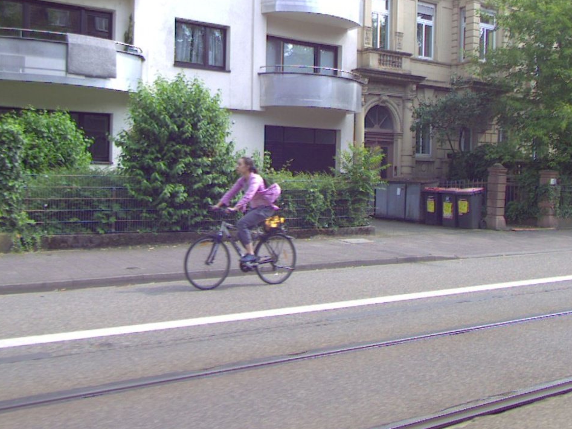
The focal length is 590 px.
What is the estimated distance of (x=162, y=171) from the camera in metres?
11.4

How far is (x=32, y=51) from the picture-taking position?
13895 mm

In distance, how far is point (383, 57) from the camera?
22129mm

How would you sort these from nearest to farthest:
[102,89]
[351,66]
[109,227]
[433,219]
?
[109,227], [102,89], [433,219], [351,66]

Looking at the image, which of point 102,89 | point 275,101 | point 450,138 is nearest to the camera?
point 102,89

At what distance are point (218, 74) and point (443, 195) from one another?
7.52 m

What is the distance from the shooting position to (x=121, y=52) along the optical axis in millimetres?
15524

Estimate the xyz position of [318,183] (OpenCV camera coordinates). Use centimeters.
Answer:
(72, -69, 1384)

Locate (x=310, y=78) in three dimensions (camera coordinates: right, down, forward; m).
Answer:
(0.75, -4.16, 18.92)

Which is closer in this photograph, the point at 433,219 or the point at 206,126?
the point at 206,126

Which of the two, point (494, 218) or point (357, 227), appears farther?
point (494, 218)

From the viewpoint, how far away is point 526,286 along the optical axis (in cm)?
864

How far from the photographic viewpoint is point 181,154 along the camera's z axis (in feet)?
37.0

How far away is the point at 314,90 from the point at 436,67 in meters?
7.58

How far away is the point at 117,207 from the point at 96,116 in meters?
9.76

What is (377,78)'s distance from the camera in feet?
73.2

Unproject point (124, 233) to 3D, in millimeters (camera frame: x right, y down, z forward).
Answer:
(-3058, 351, 11006)

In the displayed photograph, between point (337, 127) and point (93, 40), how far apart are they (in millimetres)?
9597

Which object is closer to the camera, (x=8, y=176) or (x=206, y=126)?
(x=8, y=176)

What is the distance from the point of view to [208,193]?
12.1m

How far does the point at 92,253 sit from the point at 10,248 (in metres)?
1.41

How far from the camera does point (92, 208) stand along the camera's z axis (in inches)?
423

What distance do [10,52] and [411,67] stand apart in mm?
15220
